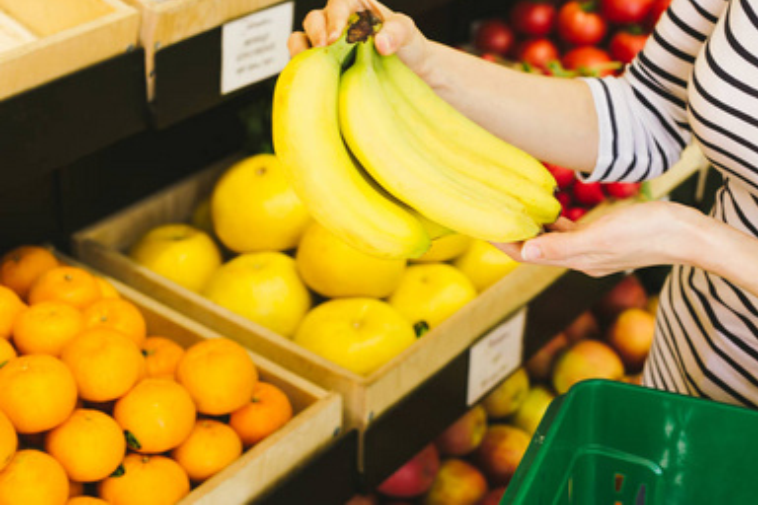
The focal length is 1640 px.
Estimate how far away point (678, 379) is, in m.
1.41
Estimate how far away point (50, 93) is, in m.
1.31
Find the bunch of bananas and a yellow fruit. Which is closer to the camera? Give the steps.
Bunch of bananas: at (397, 156), depth ≈ 117.0 cm
Yellow fruit: at (356, 332), depth ≈ 150.6 cm
Depths: 117.0 < 150.6
Closer: bunch of bananas
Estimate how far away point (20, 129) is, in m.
1.29
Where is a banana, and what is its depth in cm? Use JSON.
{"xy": [334, 160], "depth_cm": 115.8}
